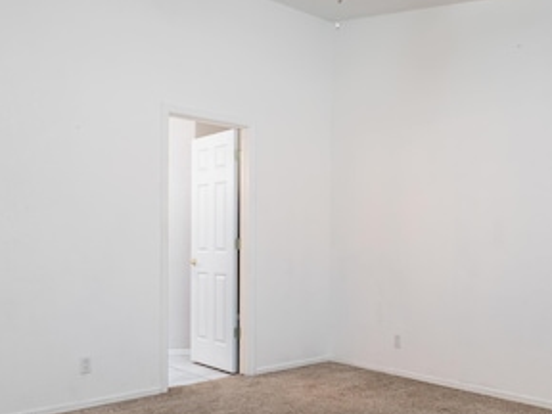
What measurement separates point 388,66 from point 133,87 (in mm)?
2130

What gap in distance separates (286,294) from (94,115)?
2.14 meters

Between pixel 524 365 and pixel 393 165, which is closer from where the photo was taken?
pixel 524 365

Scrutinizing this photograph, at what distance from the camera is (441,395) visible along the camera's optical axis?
460cm

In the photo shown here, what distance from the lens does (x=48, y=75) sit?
4.18 meters

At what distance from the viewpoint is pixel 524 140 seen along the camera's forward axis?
456 centimetres

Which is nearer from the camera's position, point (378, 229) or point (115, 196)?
point (115, 196)

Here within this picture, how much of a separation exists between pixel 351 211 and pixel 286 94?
115 cm

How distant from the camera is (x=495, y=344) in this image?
462cm

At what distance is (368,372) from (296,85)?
2.51 meters

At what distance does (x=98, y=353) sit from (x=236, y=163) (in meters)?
1.89

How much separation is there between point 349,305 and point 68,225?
2525 millimetres

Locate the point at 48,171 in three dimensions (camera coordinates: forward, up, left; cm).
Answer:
(416, 21, 138)

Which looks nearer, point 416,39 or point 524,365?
point 524,365

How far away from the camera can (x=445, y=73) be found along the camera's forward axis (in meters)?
5.05

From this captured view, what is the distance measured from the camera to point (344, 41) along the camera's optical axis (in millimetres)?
5813

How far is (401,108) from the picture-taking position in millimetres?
5335

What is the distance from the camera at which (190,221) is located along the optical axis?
6.29 metres

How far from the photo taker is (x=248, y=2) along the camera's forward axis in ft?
17.2

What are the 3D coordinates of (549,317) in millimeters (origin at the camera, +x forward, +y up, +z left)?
(4353, -772, -1917)

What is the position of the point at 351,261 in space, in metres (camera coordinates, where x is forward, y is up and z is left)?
(5.64, -0.48, -0.68)
